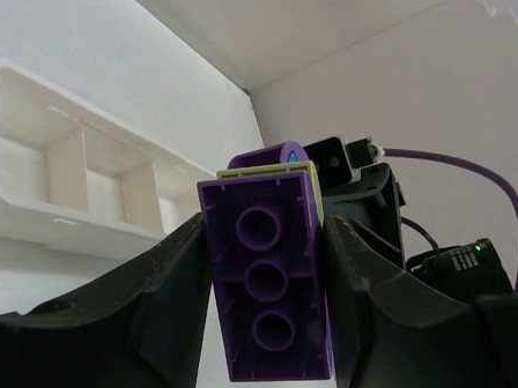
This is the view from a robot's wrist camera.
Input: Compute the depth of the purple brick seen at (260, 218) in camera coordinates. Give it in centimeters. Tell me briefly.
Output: The distance from the camera to the purple brick seen at (260, 218) is 13.4 cm.
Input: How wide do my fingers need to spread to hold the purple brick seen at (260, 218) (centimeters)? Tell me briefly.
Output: The purple brick seen at (260, 218) measures 3.0 cm across.
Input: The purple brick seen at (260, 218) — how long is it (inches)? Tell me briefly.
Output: In real life, the purple brick seen at (260, 218) is about 2.4 in long.
